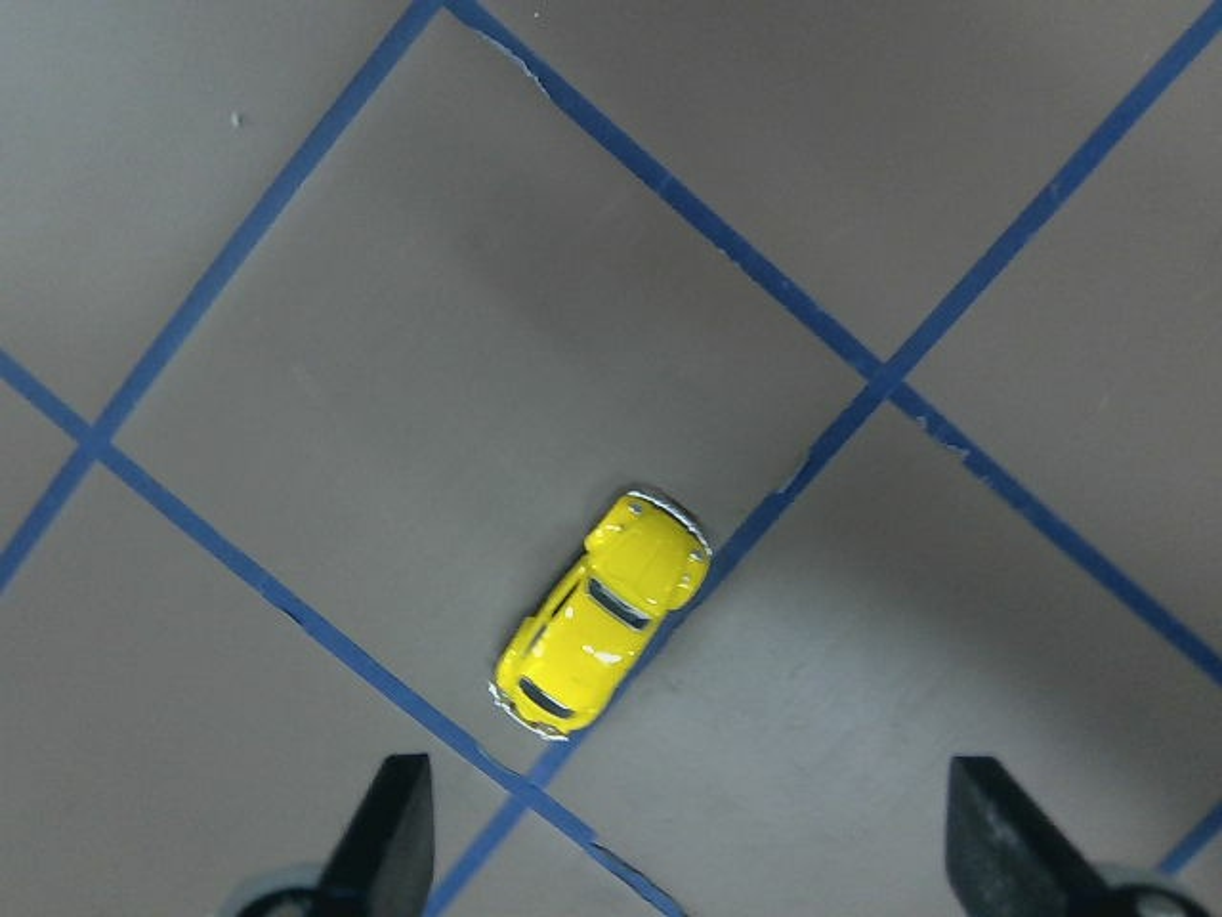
Tell me how far into the scene the car sits, measured from the camera. Tell me briefly.
Its depth is about 35.2 cm.
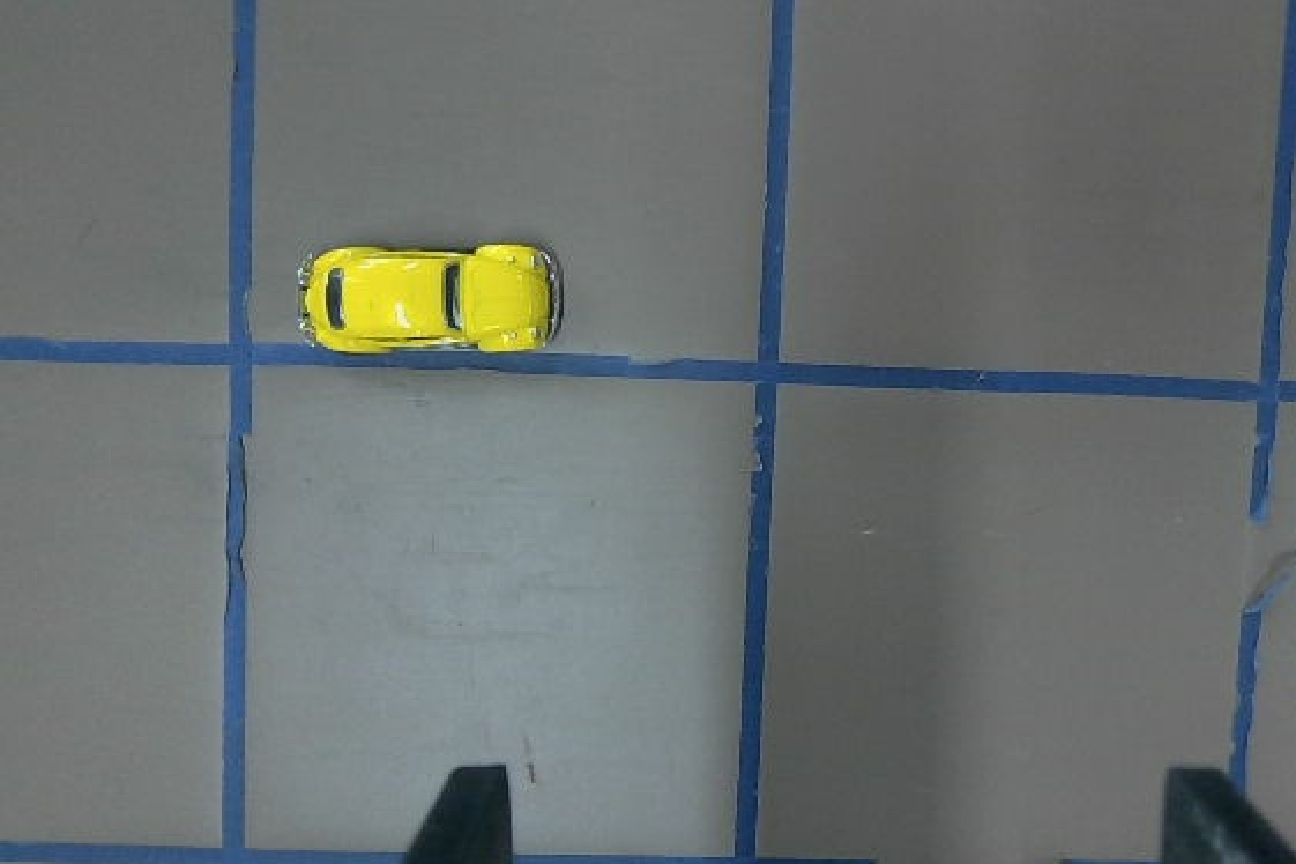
Tell me how far into the scene the car sits, measured from the camera. Tell me briefly.
Its depth is about 45.3 cm.
